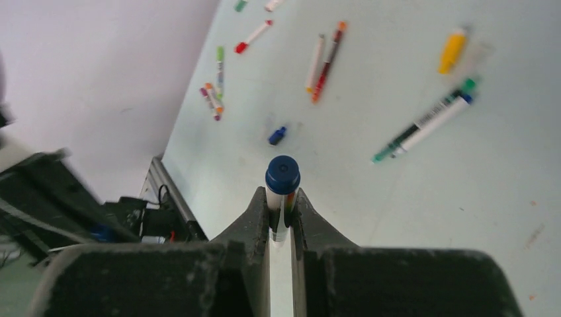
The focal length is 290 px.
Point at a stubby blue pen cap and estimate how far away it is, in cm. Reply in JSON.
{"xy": [283, 172], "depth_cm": 9.7}
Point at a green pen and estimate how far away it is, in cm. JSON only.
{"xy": [221, 47], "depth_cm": 68.0}
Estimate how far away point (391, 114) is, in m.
0.306
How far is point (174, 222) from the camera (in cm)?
63.4
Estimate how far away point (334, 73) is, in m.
0.384
